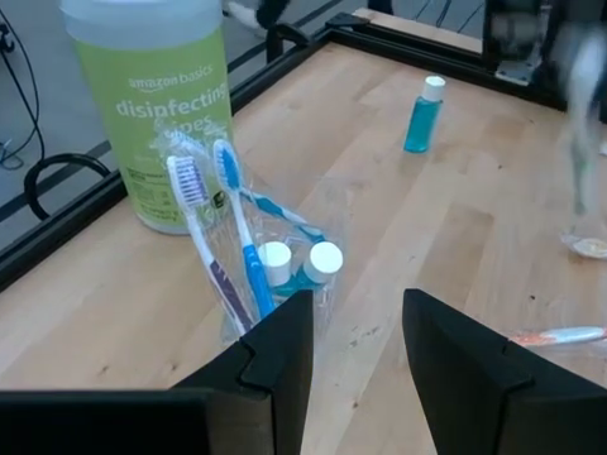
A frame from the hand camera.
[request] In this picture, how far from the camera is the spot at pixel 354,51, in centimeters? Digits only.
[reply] 69.0
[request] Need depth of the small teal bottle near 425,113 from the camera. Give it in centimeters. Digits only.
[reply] 46.7
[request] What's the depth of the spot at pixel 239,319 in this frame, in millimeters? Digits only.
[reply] 244
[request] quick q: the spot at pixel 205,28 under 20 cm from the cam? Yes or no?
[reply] No
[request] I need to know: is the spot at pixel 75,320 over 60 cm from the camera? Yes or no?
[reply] No
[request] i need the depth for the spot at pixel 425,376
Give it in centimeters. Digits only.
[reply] 8.7
